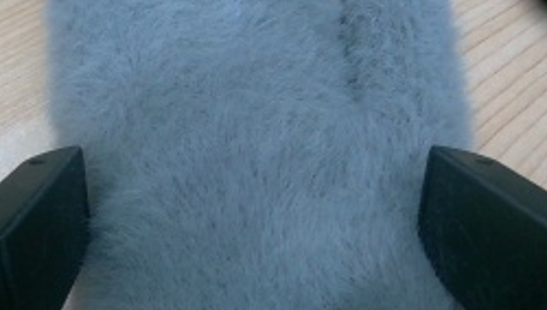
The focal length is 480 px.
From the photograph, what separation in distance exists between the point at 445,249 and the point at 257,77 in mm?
59

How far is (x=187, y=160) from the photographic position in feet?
0.350

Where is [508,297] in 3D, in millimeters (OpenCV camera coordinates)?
(38, 24, 81)

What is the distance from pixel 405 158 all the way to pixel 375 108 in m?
0.015

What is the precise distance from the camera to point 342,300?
0.323 feet

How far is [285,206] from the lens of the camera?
0.105 meters

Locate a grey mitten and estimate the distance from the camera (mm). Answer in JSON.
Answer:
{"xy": [250, 142], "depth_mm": 111}

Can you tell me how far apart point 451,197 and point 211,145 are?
52mm

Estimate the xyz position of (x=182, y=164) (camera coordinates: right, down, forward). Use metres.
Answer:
(-0.021, 0.002, 0.106)

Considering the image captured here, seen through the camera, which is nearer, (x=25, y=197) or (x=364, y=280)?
(x=25, y=197)

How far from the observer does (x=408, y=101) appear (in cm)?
12.2

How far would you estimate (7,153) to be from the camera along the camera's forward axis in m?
0.119

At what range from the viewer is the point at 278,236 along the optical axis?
102 millimetres

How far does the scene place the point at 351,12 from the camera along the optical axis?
0.444 feet

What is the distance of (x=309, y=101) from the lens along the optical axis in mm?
119

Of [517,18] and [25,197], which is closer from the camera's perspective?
[25,197]

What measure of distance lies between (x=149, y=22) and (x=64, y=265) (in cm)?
6.9
